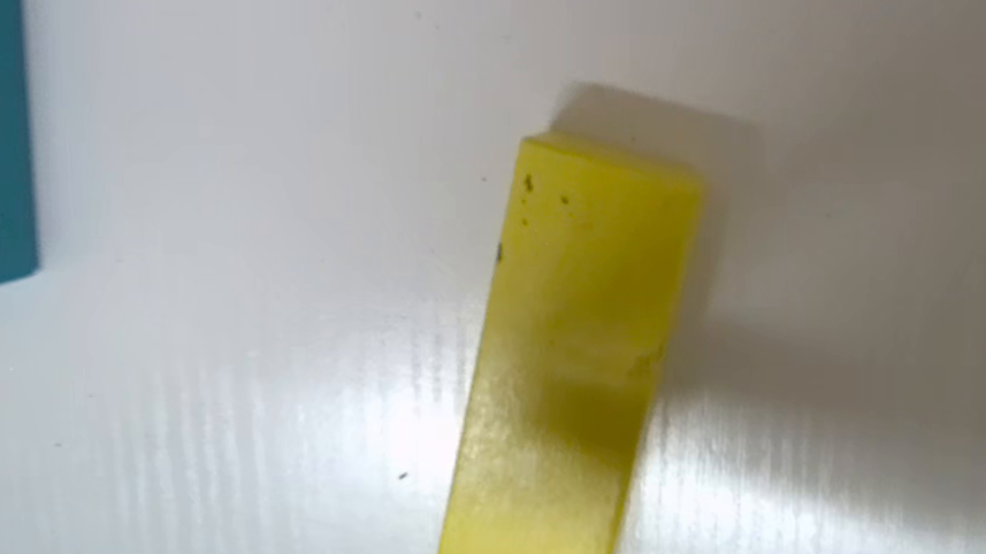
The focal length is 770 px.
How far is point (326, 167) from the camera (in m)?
0.14
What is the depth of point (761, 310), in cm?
13.2
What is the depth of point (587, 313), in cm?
12.0
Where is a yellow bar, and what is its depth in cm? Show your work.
Position in the image: (601, 216)
Edge pixels: (468, 403), (637, 444)
Size in pixels = √((637 - 468)² + (444 - 403)²) = 174 px
Physical size ≈ 2.8 cm
Distance = focal length · physical size / size in pixels = 770 · 2.8 / 174 = 12.4 cm
